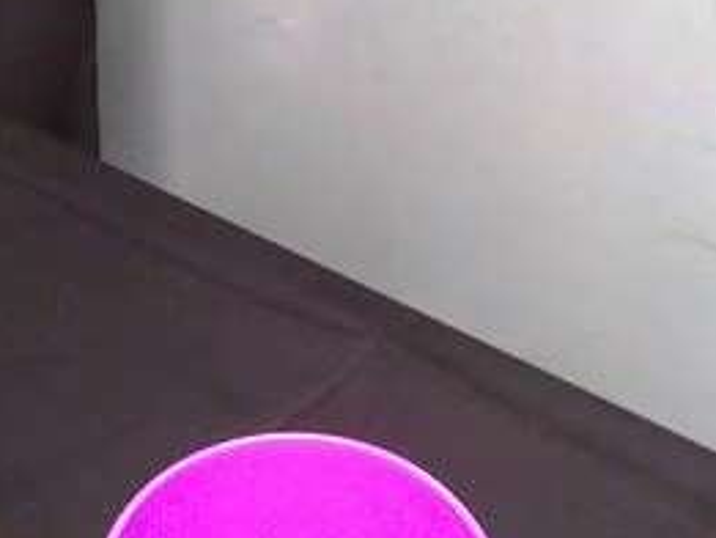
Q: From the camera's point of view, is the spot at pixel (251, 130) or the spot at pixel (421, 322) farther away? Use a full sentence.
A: Seen from the camera, of the spot at pixel (421, 322) and the spot at pixel (251, 130) the further one is the spot at pixel (251, 130).
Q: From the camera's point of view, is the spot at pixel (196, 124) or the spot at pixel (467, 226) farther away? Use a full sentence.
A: Seen from the camera, of the spot at pixel (467, 226) and the spot at pixel (196, 124) the further one is the spot at pixel (196, 124).
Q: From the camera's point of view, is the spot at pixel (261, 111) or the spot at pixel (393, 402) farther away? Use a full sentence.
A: Seen from the camera, of the spot at pixel (393, 402) and the spot at pixel (261, 111) the further one is the spot at pixel (261, 111).
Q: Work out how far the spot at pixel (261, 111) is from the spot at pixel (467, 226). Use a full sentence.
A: Measured in 3D, the distance from the spot at pixel (261, 111) to the spot at pixel (467, 226) is 22.1 centimetres.
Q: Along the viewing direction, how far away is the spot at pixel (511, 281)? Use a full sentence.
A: In camera coordinates, the spot at pixel (511, 281) has a depth of 85.7 centimetres.
